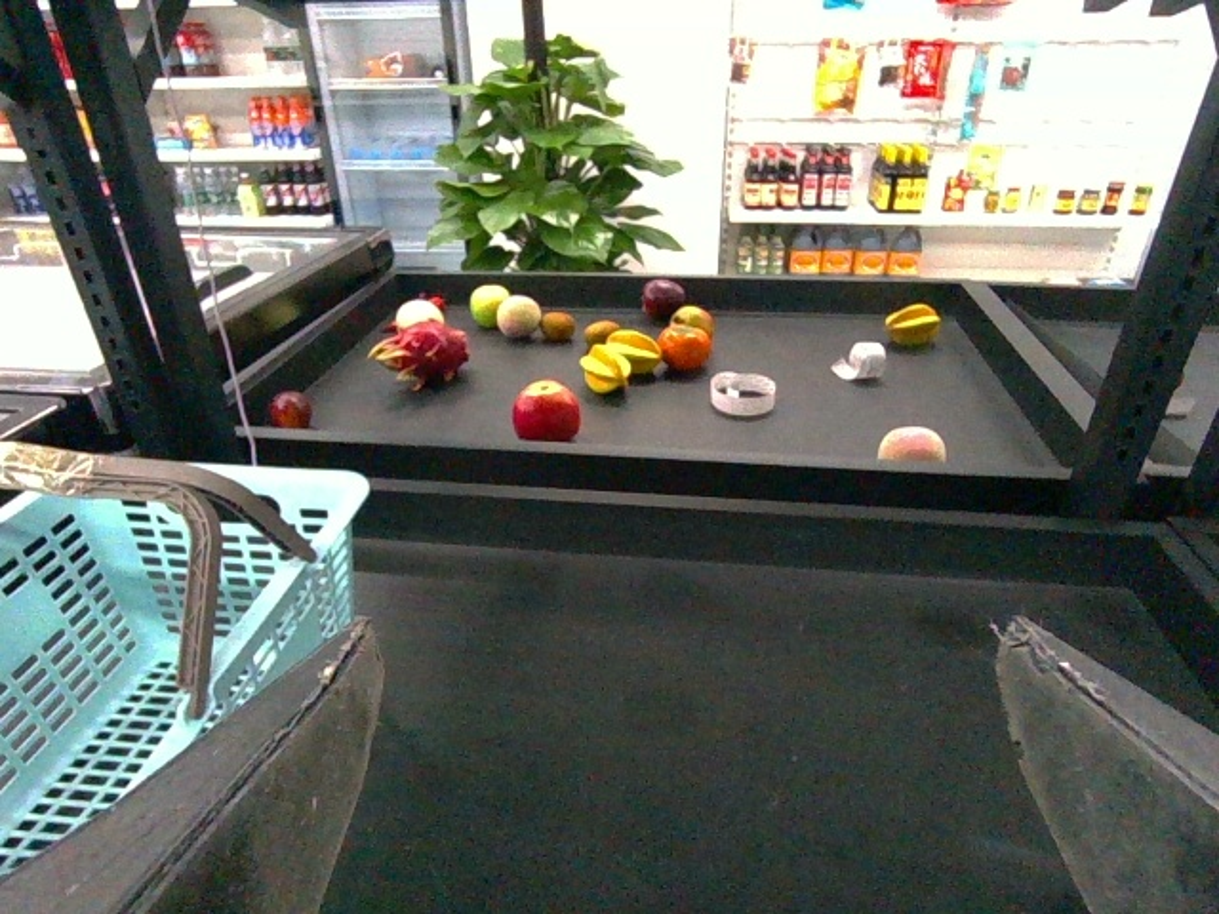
Operator: How wide must the gripper open to fit around the dragon fruit?
Robot: 117mm
Operator: the depth at the display tray at pixel (966, 408)?
Robot: 1156mm
Operator: How far from the camera would you say the red apple at pixel (547, 408) is?
Robot: 1034mm
Operator: I need the actual distance from the dragon fruit at pixel (429, 351) to the red apple at pixel (547, 408), not the on-screen one.
Robot: 288mm
